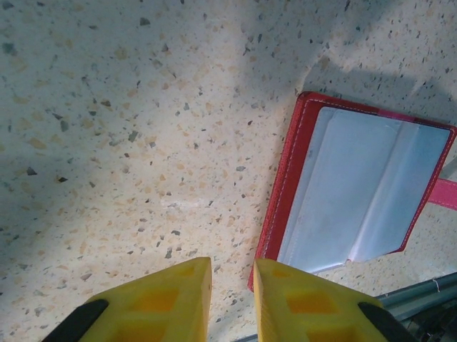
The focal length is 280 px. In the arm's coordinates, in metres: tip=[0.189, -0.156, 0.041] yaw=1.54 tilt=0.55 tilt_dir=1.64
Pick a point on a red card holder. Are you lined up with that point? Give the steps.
Red card holder: pixel (441, 192)
Going straight down, the gripper lands at: (192, 224)
Error right in the image ≈ 0.208 m
Error up in the image ≈ -0.038 m (measured in the arm's xy plane; from this camera angle, the point appears above the landing spot)
Image right, in the arm's axes = (cos(yaw), sin(yaw)) = (cos(1.54), sin(1.54)) = (0.031, 1.000)
Image up, in the arm's axes = (-sin(yaw), cos(yaw)) = (-1.000, 0.031)
Move = error right · image right + error up · image up = 0.208 · (0.031, 1.000) + (-0.038) · (-1.000, 0.031) = (0.044, 0.207) m
Target = tip + move = (0.189, -0.156) + (0.044, 0.207) = (0.233, 0.051) m
Length of the move = √(0.044² + 0.207²) = 0.212 m
Lined up (within 0.02 m)? 0.212 ≥ 0.02, so no
